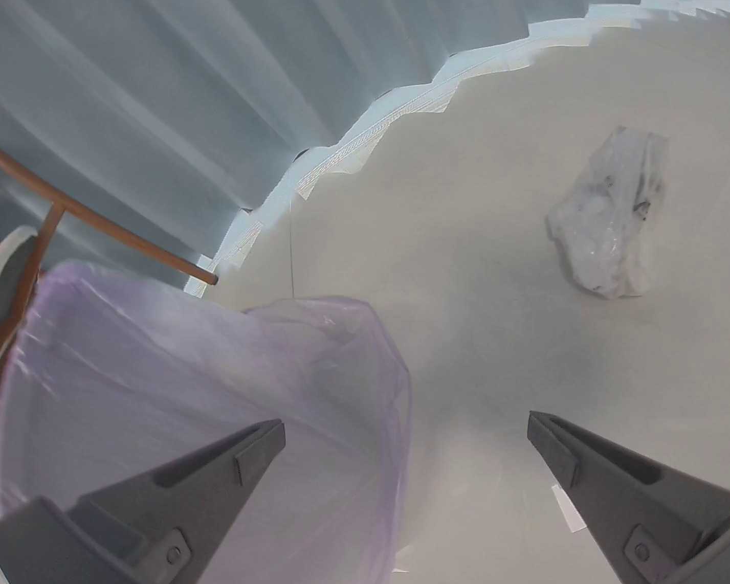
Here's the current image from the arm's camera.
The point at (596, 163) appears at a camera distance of 0.140 metres.
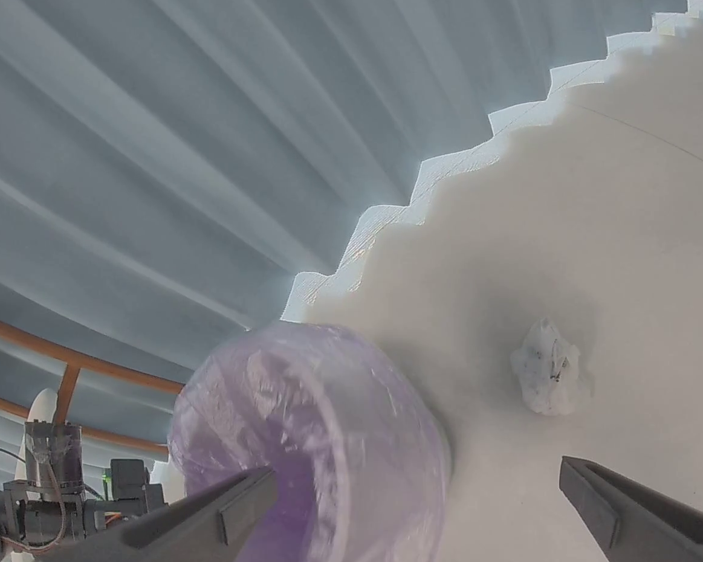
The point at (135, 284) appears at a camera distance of 0.611 metres.
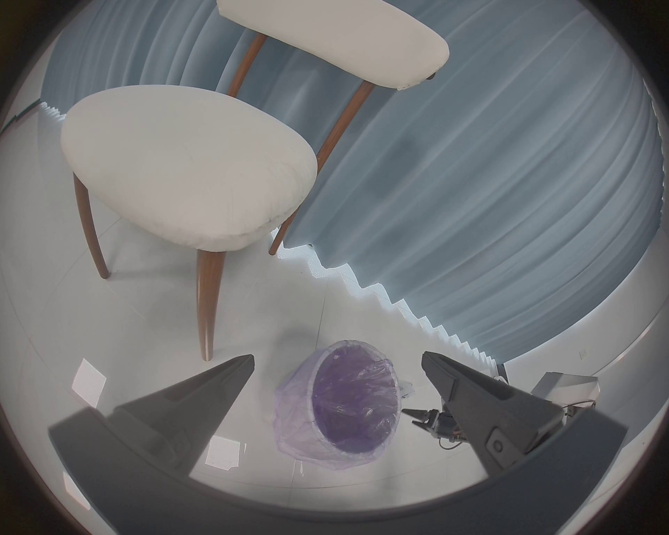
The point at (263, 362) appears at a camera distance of 0.482 metres.
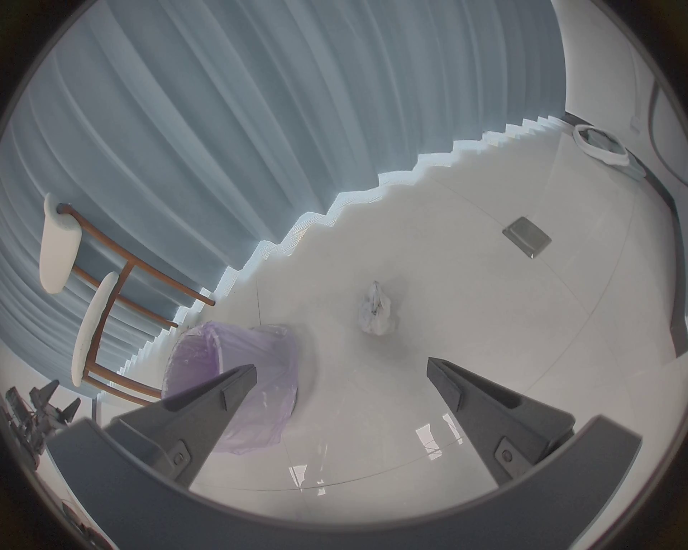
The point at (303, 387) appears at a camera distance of 0.411 metres.
